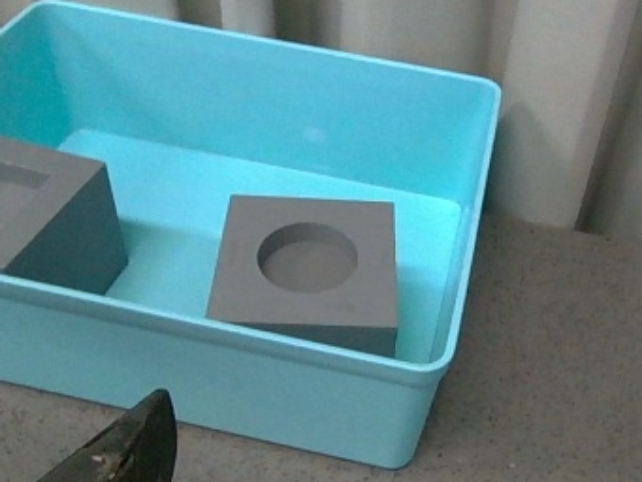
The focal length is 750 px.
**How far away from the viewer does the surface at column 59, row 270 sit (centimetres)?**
Measured from the camera, the surface at column 59, row 270 is 41.1 cm away.

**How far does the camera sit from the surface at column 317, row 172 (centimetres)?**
The surface at column 317, row 172 is at a depth of 55.3 cm.

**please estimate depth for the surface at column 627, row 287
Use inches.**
From the viewpoint of this photo, the surface at column 627, row 287 is 19.0 in away.

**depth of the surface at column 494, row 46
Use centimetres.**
Along the camera's viewing axis, the surface at column 494, row 46 is 49.9 cm out.

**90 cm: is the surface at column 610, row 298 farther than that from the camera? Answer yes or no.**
no

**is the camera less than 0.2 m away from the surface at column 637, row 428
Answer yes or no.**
no

